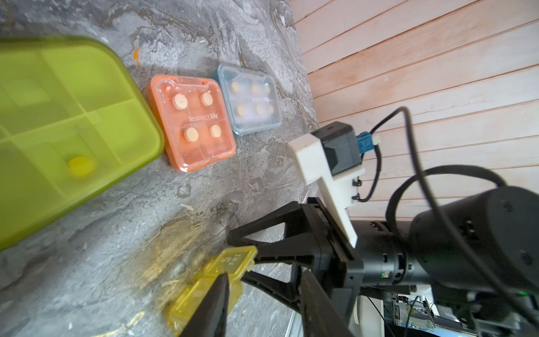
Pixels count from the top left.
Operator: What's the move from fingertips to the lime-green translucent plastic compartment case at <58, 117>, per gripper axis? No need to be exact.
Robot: left by 9 centimetres, up by 7 centimetres, forward by 3 centimetres
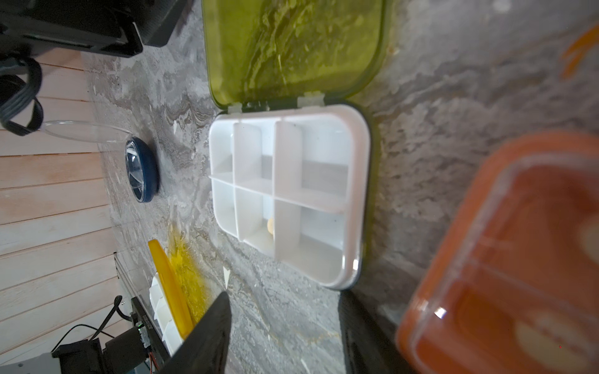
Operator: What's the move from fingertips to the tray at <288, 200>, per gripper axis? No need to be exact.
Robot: left by 0 centimetres, up by 4 centimetres, forward by 2 centimetres
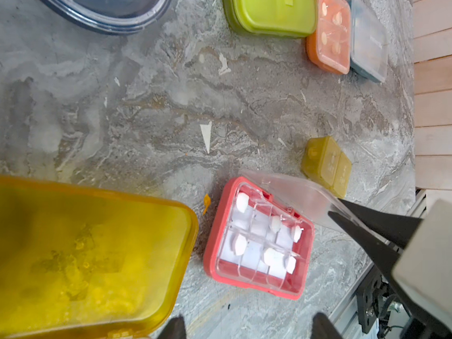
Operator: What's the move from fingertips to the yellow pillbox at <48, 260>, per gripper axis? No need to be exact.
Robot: left by 9 centimetres, up by 0 centimetres, forward by 3 centimetres
